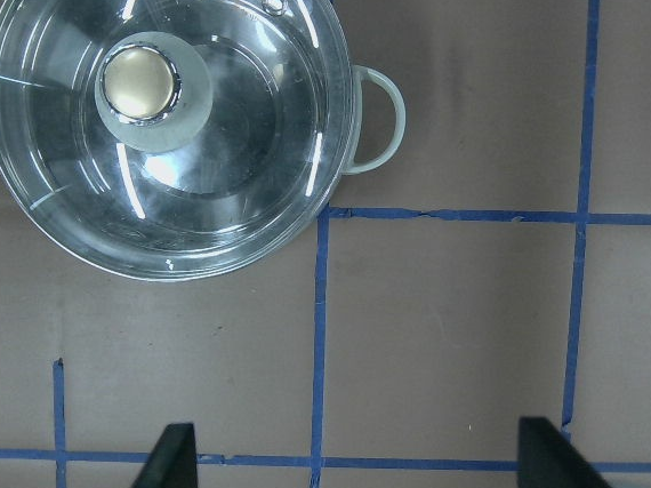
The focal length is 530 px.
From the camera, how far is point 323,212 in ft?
1.592

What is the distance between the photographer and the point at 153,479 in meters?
0.116

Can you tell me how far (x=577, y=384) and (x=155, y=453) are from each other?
47.4 centimetres

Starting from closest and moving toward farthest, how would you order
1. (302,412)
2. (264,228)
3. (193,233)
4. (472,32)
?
(264,228) < (193,233) < (472,32) < (302,412)

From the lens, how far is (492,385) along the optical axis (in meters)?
0.503

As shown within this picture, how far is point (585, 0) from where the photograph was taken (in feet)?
1.541

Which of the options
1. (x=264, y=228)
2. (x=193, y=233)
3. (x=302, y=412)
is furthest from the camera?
(x=302, y=412)

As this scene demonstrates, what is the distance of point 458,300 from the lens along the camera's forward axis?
1.622 feet

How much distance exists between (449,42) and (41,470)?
21.74 inches

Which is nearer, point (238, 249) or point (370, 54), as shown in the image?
point (238, 249)

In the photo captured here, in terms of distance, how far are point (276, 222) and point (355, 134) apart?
0.258 ft

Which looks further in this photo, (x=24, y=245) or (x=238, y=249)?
(x=24, y=245)

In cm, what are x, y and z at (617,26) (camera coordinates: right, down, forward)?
(25.8, -19.2, 47.2)

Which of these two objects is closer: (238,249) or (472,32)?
(238,249)

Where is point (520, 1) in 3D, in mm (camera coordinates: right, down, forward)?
(171, -213, 469)

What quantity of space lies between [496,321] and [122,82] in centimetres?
37.8

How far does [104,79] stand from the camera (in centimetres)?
28.2

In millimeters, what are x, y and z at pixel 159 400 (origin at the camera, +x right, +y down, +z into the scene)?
(-157, 148, 500)

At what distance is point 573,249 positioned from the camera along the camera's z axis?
1.612 ft

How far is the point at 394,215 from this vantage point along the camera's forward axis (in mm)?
485

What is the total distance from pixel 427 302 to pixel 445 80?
20.1 cm

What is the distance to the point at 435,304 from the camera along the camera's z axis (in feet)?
1.623

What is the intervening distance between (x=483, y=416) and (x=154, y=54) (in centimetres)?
42.1
